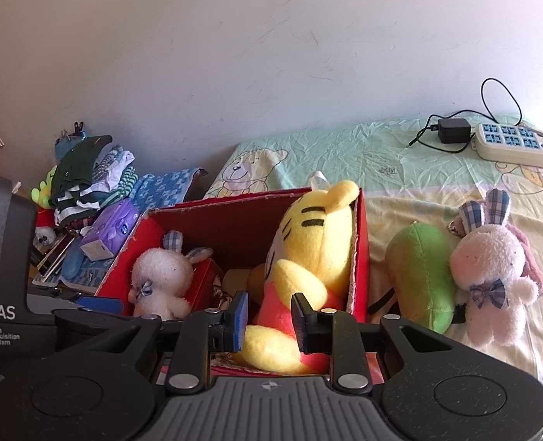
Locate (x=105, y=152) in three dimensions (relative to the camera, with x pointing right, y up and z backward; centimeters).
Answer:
(-47.6, 19.6, -71.3)

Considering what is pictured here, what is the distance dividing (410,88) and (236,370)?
62.2 centimetres

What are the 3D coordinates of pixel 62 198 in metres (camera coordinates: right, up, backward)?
(-0.599, 0.067, -0.669)

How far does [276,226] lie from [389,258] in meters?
0.135

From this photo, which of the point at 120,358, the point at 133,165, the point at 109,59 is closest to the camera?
the point at 120,358

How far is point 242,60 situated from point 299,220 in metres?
0.527

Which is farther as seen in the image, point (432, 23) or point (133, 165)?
point (133, 165)

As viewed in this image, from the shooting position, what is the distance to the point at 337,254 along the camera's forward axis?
21.2 cm

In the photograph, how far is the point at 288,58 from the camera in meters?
0.563

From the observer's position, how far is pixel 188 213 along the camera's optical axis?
1.192 ft

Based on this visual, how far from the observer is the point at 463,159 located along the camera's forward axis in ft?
1.407

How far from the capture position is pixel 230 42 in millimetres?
561

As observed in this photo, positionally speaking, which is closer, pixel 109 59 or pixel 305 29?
pixel 305 29

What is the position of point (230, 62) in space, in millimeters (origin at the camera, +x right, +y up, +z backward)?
(-96, 370, -600)

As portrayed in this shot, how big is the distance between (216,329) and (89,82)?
956mm

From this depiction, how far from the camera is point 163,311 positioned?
0.990 ft

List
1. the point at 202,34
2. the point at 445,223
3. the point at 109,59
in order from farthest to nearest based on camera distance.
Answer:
1. the point at 109,59
2. the point at 202,34
3. the point at 445,223

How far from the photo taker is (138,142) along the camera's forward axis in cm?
84.2

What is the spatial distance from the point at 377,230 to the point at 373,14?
432mm

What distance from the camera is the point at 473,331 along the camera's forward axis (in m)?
0.217

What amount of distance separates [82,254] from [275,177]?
0.532 m

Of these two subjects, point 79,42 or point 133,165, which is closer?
point 79,42

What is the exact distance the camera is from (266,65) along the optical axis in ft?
1.923
